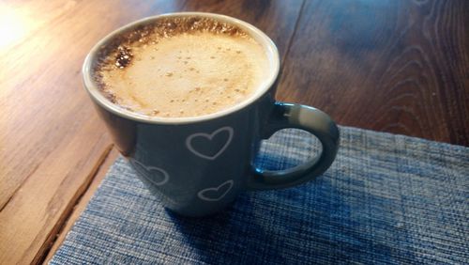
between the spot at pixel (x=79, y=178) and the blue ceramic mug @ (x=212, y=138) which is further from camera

the spot at pixel (x=79, y=178)

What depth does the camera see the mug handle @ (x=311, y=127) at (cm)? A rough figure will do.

23 cm

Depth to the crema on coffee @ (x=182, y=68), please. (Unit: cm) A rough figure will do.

25 cm

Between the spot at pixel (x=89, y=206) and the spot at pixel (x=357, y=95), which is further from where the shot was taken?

the spot at pixel (x=357, y=95)

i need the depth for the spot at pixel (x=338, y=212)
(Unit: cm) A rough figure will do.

26 cm

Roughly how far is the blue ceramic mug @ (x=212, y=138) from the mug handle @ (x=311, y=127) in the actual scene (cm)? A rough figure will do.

5 cm

